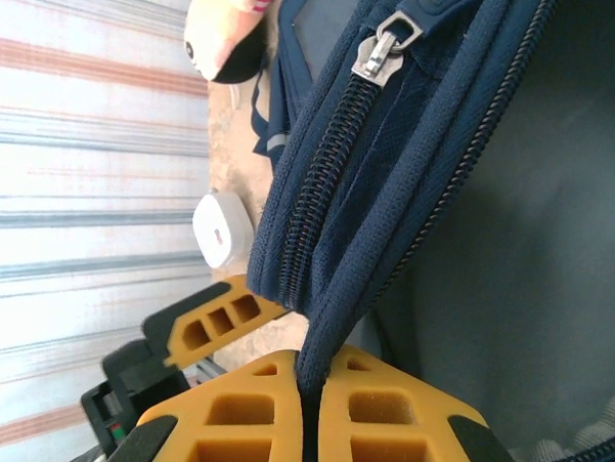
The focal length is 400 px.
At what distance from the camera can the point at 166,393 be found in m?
0.179

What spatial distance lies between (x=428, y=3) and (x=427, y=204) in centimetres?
3.7

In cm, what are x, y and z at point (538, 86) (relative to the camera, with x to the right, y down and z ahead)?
(10.5, -6.6, 18.0)

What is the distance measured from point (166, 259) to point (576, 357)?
62.3 cm

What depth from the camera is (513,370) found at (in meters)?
0.195

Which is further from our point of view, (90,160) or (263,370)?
(90,160)

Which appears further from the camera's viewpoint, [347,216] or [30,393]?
[30,393]

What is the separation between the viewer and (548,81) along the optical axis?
0.176m

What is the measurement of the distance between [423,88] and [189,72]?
2.281 feet

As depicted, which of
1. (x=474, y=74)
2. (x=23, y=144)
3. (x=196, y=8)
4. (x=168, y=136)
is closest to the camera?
(x=474, y=74)

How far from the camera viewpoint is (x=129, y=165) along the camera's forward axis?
639 millimetres

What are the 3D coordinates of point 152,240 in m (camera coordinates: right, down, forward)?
(-0.256, 0.015, 0.669)

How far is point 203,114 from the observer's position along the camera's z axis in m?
0.706

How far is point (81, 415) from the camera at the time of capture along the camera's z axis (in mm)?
624

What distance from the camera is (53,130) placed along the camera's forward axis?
573mm

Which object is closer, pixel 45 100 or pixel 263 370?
pixel 263 370

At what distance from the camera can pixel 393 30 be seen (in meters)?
0.072

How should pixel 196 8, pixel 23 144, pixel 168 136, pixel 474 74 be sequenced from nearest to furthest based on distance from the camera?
pixel 474 74, pixel 196 8, pixel 23 144, pixel 168 136

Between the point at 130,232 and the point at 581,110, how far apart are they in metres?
0.627

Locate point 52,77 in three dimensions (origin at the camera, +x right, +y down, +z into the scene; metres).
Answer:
(-0.363, -0.219, 0.567)

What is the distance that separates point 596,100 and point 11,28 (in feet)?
2.206

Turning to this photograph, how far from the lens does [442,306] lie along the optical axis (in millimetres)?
228
